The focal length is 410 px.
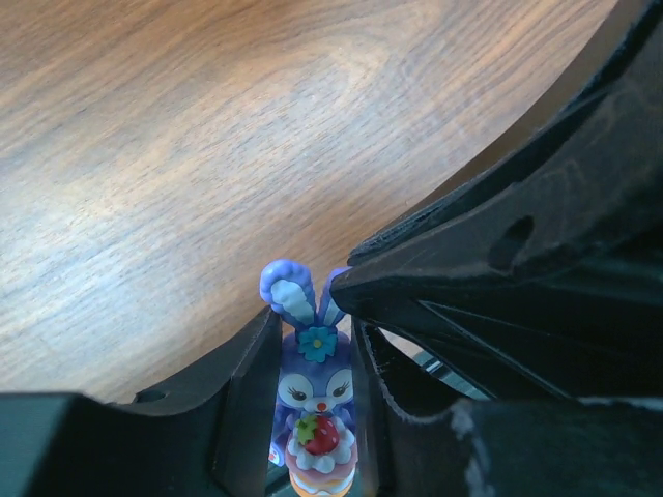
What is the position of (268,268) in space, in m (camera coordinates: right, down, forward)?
(-0.021, 0.005, 0.121)

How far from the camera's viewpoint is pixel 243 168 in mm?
228

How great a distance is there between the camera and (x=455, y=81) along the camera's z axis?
0.245 meters

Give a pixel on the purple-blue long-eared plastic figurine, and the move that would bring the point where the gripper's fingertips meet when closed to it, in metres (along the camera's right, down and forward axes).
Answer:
[316, 393], offset (0.001, 0.025, -0.007)

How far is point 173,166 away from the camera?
22.2cm

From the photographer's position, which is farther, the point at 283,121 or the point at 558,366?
the point at 283,121

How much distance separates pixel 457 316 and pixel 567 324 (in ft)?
0.080

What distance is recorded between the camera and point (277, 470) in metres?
0.239

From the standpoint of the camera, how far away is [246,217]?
9.04 inches

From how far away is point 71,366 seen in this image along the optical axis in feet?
0.718

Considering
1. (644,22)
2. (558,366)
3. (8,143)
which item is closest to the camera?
(644,22)

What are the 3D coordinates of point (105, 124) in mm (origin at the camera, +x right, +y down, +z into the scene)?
(-125, -68, 215)

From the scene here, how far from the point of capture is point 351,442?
0.143 m

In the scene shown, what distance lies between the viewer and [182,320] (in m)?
0.227

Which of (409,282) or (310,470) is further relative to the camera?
(310,470)

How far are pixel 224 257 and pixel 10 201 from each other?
11.3 centimetres

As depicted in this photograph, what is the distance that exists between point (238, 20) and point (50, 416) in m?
0.240

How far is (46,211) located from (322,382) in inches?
7.07
